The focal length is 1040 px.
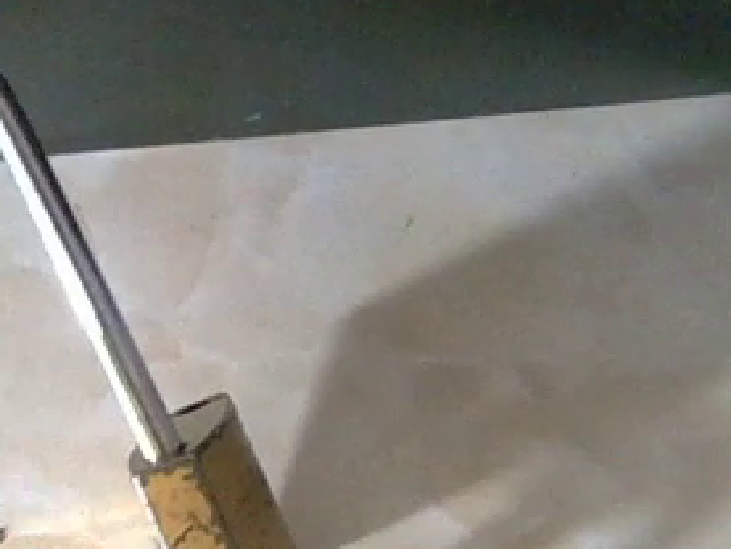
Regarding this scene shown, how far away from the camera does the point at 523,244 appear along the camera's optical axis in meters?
0.15

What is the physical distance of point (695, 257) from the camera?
0.14m

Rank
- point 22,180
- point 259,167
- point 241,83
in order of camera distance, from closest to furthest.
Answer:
point 22,180, point 241,83, point 259,167

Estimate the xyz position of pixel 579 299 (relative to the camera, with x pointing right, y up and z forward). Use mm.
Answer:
(28, -3, 146)

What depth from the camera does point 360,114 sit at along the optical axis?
0.15 meters

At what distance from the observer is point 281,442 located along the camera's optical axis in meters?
0.14

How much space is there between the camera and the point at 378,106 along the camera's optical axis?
5.67 inches

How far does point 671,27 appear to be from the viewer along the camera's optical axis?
12.4 centimetres

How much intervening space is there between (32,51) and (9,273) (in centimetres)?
4.7

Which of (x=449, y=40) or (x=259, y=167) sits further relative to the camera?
(x=259, y=167)

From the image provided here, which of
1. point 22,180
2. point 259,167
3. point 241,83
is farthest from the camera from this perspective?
point 259,167

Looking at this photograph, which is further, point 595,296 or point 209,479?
point 595,296

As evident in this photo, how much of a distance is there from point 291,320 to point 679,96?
6.2cm

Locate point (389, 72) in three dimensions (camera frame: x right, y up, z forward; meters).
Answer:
(0.003, 0.026, 0.132)

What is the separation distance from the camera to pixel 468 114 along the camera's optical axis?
150 millimetres

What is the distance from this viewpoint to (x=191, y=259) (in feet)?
0.50

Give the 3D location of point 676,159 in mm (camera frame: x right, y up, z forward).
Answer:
(42, 16, 148)

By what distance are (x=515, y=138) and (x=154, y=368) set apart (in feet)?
0.20

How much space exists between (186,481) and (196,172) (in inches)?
2.28

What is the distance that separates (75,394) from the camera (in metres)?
0.15

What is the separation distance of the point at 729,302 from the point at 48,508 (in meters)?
0.10

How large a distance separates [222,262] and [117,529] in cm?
4.0
